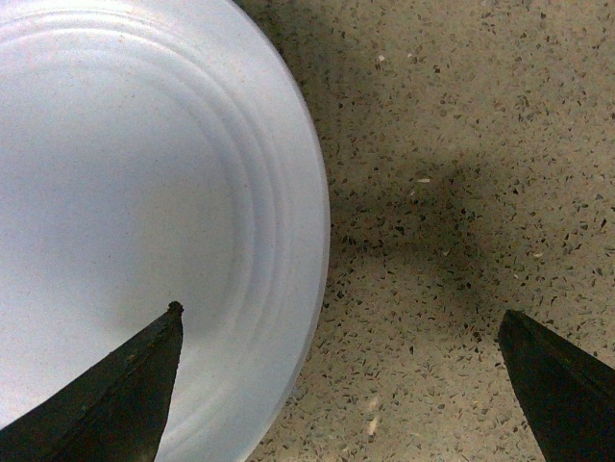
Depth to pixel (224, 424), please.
12.6 centimetres
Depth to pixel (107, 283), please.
14.3 centimetres
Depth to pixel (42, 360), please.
14.2 centimetres
